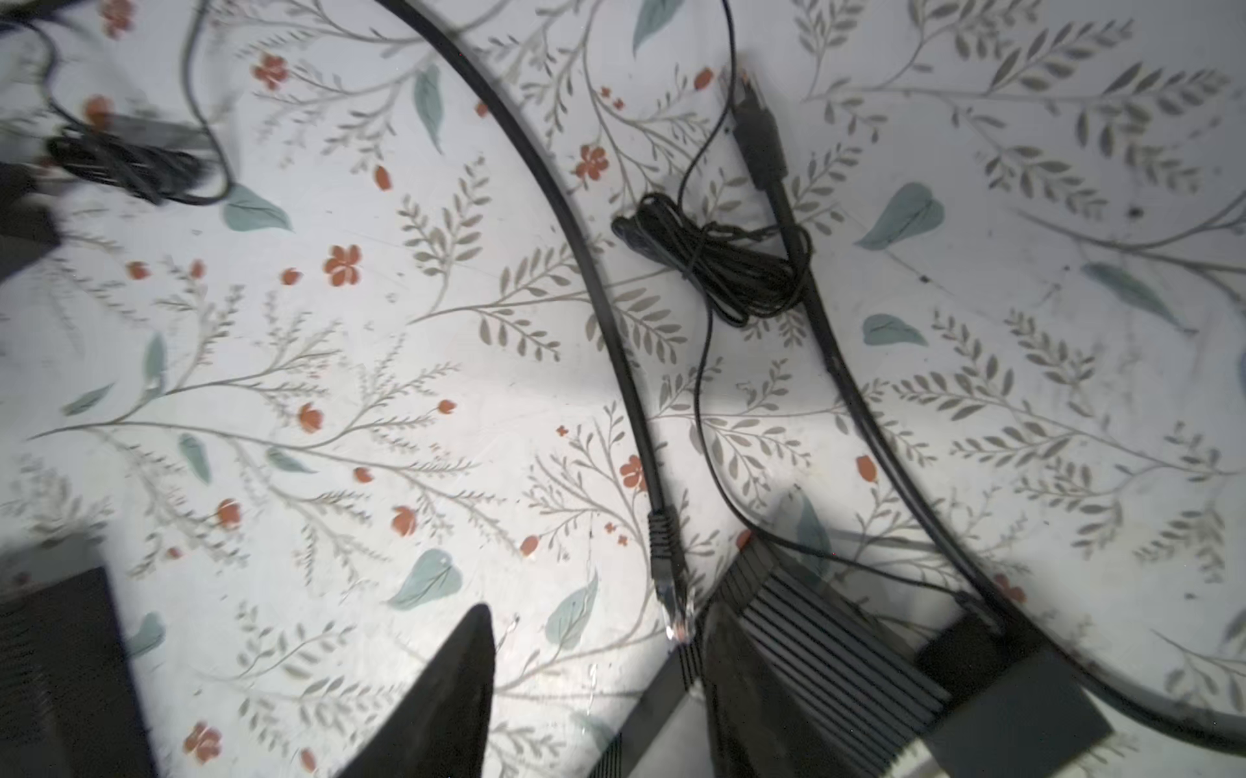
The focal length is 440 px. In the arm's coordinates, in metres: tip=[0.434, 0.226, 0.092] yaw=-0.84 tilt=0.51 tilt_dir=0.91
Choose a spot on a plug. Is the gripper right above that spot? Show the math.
Plug: pixel (673, 610)
Going straight down, the gripper lands at: (615, 524)
Offset right in the picture ≈ 0.021 m
Offset up in the picture ≈ -0.024 m
Picture right, in the arm's axes = (cos(yaw), sin(yaw)) = (cos(-0.84), sin(-0.84)) = (0.667, -0.745)
Picture up, in the arm's axes = (-sin(yaw), cos(yaw)) = (0.745, 0.667)
Move = offset right · picture right + offset up · picture up = 0.021 · (0.667, -0.745) + (-0.024) · (0.745, 0.667) = (-0.004, -0.032) m
New position = tip + move = (0.434, 0.226) + (-0.004, -0.032) = (0.430, 0.194) m
Length of the move = √((-0.004)² + (-0.032)²) = 0.032 m
Lined up (within 0.02 m)? 0.032 ≥ 0.02, so no
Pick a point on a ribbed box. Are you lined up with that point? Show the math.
Ribbed box: pixel (829, 626)
Going straight down, the gripper lands at: (615, 524)
Offset right in the picture ≈ 0.068 m
Offset up in the picture ≈ -0.021 m
Picture right, in the arm's axes = (cos(yaw), sin(yaw)) = (cos(-0.84), sin(-0.84)) = (0.667, -0.745)
Picture up, in the arm's axes = (-sin(yaw), cos(yaw)) = (0.745, 0.667)
Move = offset right · picture right + offset up · picture up = 0.068 · (0.667, -0.745) + (-0.021) · (0.745, 0.667) = (0.030, -0.065) m
New position = tip + move = (0.434, 0.226) + (0.030, -0.065) = (0.464, 0.161) m
Length of the move = √(0.030² + (-0.065)²) = 0.072 m
Lined up (within 0.02 m)? 0.072 ≥ 0.02, so no
